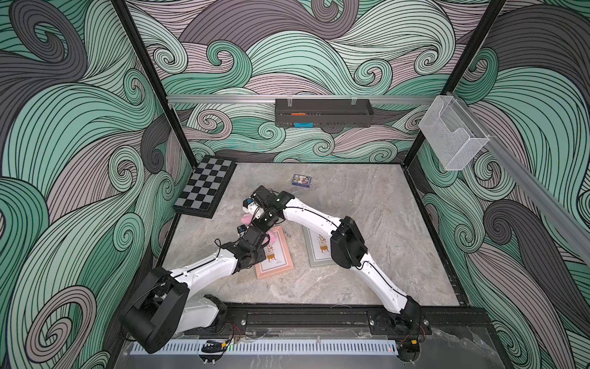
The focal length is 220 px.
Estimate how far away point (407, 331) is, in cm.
64.7
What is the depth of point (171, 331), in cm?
44.0
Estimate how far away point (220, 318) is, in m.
0.65
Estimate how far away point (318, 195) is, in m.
1.10
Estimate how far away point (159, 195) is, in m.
0.95
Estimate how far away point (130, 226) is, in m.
0.79
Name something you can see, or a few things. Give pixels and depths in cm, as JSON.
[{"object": "blue card box", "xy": [298, 180], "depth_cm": 114.0}, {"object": "black and grey chessboard", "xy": [201, 196], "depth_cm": 104.6}]
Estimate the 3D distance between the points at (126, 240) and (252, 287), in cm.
46.6
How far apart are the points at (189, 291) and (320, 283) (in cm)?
53.2
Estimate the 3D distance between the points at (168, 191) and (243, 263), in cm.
61.1
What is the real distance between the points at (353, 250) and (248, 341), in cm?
45.2
